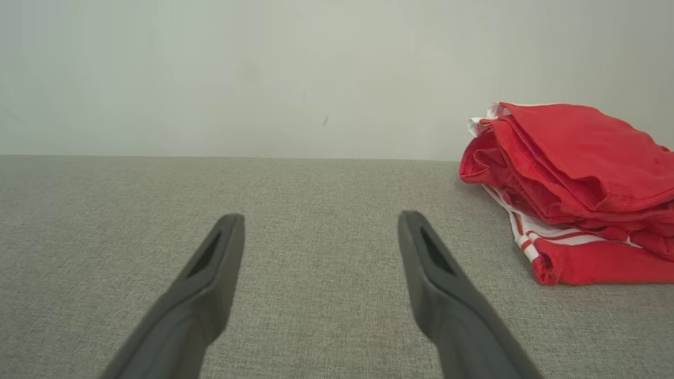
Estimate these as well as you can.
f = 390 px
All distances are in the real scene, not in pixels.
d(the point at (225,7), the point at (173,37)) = 9.3 cm
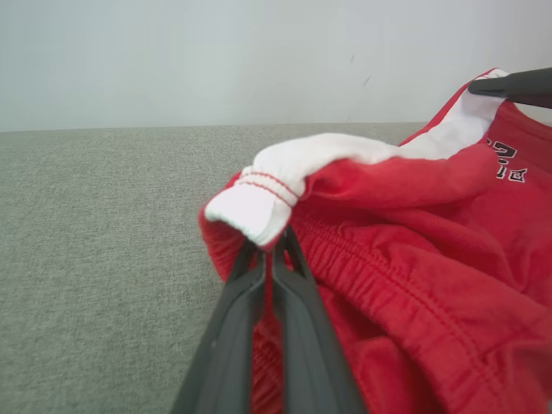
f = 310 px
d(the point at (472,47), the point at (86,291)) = 62.7 cm
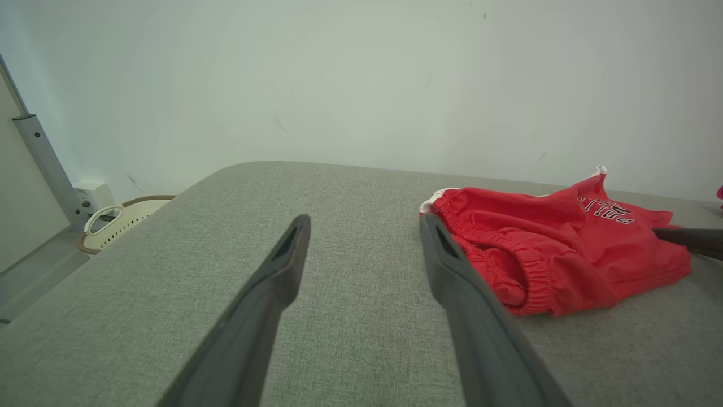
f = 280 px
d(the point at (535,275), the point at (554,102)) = 48.2 cm
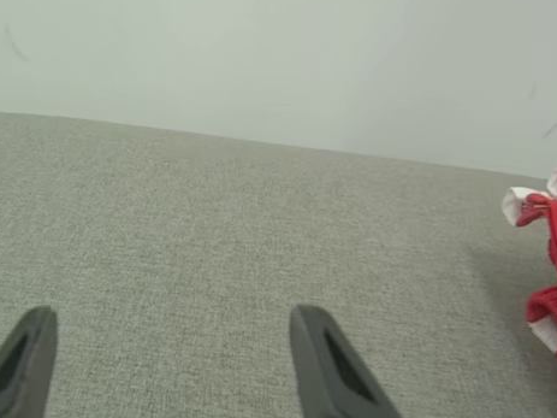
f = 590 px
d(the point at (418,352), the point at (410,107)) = 43.1 cm
